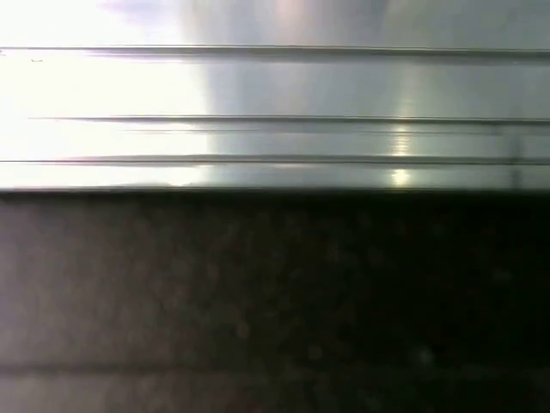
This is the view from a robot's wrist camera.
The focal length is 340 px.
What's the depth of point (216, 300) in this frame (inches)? approx. 6.0 inches
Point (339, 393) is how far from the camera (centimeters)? approx. 16.1 centimeters
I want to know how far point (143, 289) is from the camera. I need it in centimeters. approx. 14.9 centimeters
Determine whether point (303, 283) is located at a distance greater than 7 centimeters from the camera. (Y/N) Y
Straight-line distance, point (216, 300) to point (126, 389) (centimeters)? approx. 5.6 centimeters
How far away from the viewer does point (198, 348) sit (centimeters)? approx. 14.7 centimeters
